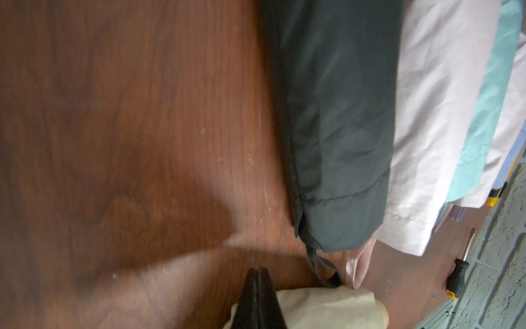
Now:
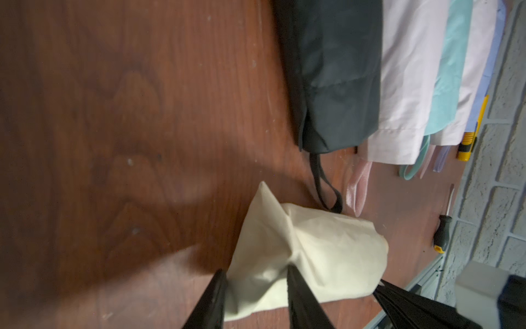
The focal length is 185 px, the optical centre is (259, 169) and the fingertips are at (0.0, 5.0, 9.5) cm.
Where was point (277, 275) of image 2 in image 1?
out of view
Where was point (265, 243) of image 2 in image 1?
out of view
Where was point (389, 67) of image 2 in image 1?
[402, 155]
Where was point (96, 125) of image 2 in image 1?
[81, 251]
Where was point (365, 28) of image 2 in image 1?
[371, 147]
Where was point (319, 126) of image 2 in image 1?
[316, 232]
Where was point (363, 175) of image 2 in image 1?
[366, 249]
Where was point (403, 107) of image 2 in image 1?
[415, 198]
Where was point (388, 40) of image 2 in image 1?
[402, 129]
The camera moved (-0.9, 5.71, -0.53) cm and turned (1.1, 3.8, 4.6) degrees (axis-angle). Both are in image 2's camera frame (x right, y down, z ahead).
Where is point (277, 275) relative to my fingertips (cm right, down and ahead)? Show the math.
Same point in image 1: out of view, so can't triangulate
Depth by eye: about 9.2 cm
Right of the camera: about 0.9 cm
Down from the camera: about 5.0 cm
Offset = (right, down, depth) - fingertips = (0.9, 5.0, 9.2) - (0.0, 5.0, 9.5) = (0.9, 0.0, -0.3) cm
Is that point where the fingertips would close? yes
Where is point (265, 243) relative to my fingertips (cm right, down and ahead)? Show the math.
Same point in image 1: out of view, so can't triangulate
Depth by eye: about 10.0 cm
Right of the camera: about 0.3 cm
Down from the camera: about 3.8 cm
Offset = (right, down, depth) - fingertips = (0.3, 3.8, 10.0) - (0.0, 5.0, 9.5) = (0.3, -1.2, 0.5) cm
Is that point where the fingertips would close? maybe
